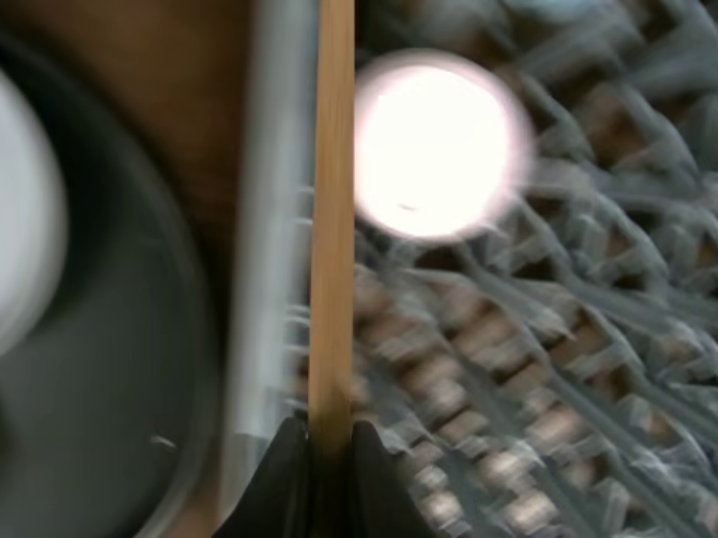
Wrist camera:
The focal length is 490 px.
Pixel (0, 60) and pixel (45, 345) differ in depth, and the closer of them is pixel (0, 60).
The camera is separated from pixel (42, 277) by 24.5 centimeters.
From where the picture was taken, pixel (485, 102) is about 15.1 centimeters away.
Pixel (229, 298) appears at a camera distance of 26.6 centimeters.
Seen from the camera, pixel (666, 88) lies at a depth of 25.1 centimeters.
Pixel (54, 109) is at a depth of 23.2 centimeters.
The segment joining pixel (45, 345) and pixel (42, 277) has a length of 4.2 centimeters.
